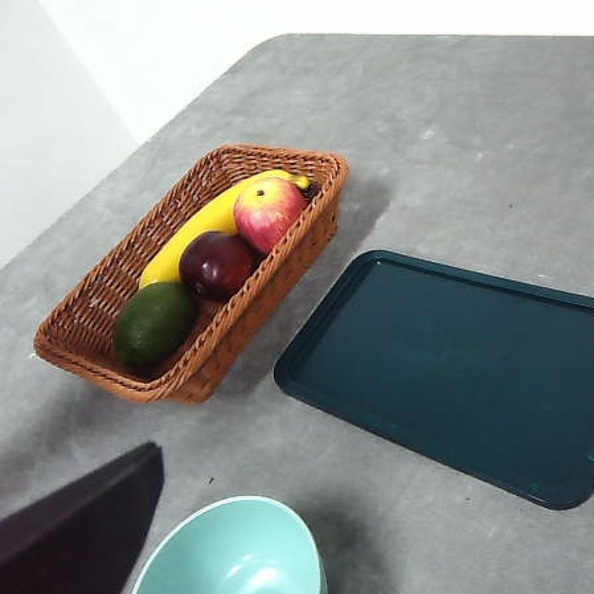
Can you tell me the distance from the gripper's fingers to the red apple at pixel <271, 204>?
A: 69.1 centimeters B: 44.5 centimeters C: 18.5 centimeters D: 28.7 centimeters
Answer: B
How far must I translate sideways so my jaws align with the bowl at pixel <236, 569>?
A: 9.5 centimeters right B: 9.5 centimeters left
Answer: B
Is the avocado at pixel <156, 318> inside 30 centimeters of the manipulator's finger tips?
A: Yes B: No
Answer: B
Compute the depth of the bowl at pixel <236, 569> in camera coordinates.
A: 60.2 centimeters B: 39.0 centimeters
Answer: B
by how far is the bowl at pixel <236, 569> above or below the gripper axis in the wrist cam image
A: 22.3 centimeters up B: 22.3 centimeters down
Answer: B
